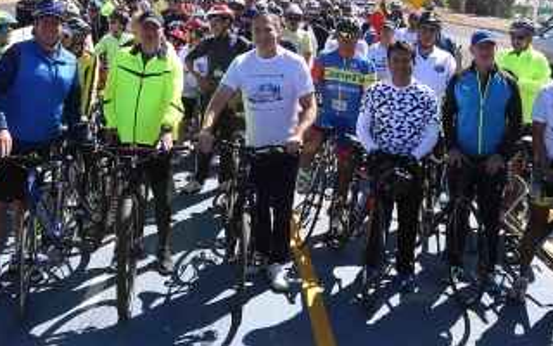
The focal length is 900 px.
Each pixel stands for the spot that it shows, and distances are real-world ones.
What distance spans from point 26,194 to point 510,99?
334 centimetres

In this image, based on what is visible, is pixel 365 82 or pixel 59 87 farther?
pixel 365 82

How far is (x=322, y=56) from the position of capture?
784 cm

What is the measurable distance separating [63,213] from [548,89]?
3.60 metres

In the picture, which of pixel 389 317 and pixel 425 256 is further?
pixel 425 256

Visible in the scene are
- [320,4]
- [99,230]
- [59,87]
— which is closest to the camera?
[59,87]

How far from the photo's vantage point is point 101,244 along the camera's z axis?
745 cm

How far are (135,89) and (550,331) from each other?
3.28 metres

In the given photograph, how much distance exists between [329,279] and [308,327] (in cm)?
103

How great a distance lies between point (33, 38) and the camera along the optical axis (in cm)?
594

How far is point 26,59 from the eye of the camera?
5.83 meters

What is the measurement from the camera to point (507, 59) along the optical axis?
8477 mm

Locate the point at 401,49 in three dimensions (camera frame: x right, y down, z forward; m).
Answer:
(0.85, -0.84, 6.12)

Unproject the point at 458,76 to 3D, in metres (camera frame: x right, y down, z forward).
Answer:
(1.30, -0.69, 6.43)

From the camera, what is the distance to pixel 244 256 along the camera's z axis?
5.94 m

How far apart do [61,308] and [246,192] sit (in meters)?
1.46

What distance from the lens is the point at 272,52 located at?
6.29 m

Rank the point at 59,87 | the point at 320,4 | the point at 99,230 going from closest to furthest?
the point at 59,87
the point at 99,230
the point at 320,4

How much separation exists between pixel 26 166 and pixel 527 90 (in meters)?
4.61

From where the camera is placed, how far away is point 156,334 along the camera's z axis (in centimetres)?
564

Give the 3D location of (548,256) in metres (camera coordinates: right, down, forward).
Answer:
(2.34, 0.72, 7.74)

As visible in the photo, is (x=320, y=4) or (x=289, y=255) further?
(x=320, y=4)

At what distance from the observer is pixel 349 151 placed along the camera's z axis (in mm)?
7527
